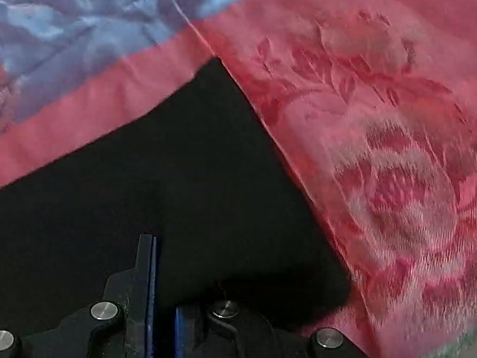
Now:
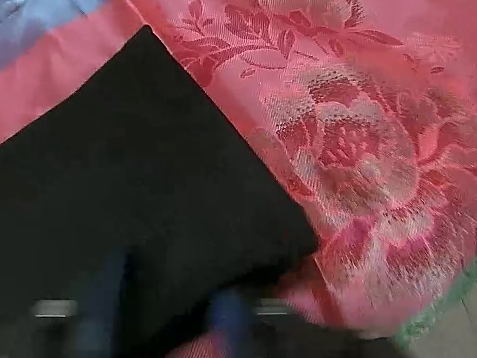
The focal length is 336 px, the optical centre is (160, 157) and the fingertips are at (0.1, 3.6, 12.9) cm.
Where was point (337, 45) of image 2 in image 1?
[393, 93]
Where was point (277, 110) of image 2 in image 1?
[336, 153]
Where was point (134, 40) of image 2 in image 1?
[202, 71]
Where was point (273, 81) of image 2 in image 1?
[333, 125]
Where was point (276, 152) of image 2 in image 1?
[333, 192]
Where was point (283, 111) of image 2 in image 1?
[341, 155]
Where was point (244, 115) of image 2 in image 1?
[306, 156]
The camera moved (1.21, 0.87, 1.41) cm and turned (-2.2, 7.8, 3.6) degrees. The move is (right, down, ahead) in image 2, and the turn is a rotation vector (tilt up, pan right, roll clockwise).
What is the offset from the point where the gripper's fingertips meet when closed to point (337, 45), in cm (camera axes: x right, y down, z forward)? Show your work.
Match in image 1: (393, 93)
Lens distortion: large, but it has little effect on this depth
With the camera's turn undone = (393, 93) rotated by (2.2, -7.8, -3.6) degrees = (328, 73)
Parallax in y = 73 - 45 = 28 px
Pixels from centre = 73 - 157 = -84 px
Depth = (focal length * move down - pixels from centre * move ahead) / parallax = (336 * 0.87 - (-84) * 1.41) / 28 = (292.32 - (-118.44)) / 28 = 410.76 / 28 = 14.7 cm
Right of the camera: about 9.0 cm
Down from the camera: about -5.7 cm
Offset = (right, down, depth) - fingertips = (9.0, -5.7, 14.7) - (0.1, 3.6, 12.9) = (8.9, -9.3, 1.8) cm
Between the fingers? no
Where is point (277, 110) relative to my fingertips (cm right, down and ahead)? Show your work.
Match in image 1: (336, 153)
Lens distortion: large, but it has little effect on this depth
With the camera's turn undone = (336, 153) rotated by (2.2, -7.8, -3.6) degrees = (281, 132)
Parallax in y = 132 - 110 = 22 px
Pixels from centre = 132 - 157 = -25 px
Depth = (focal length * move down - pixels from centre * move ahead) / parallax = (336 * 0.87 - (-25) * 1.41) / 22 = (292.32 - (-35.25)) / 22 = 327.57 / 22 = 14.9 cm
Right of the camera: about 5.5 cm
Down from the camera: about -2.2 cm
Offset = (right, down, depth) - fingertips = (5.5, -2.2, 14.9) - (0.1, 3.6, 12.9) = (5.4, -5.8, 2.0) cm
Between the fingers? no
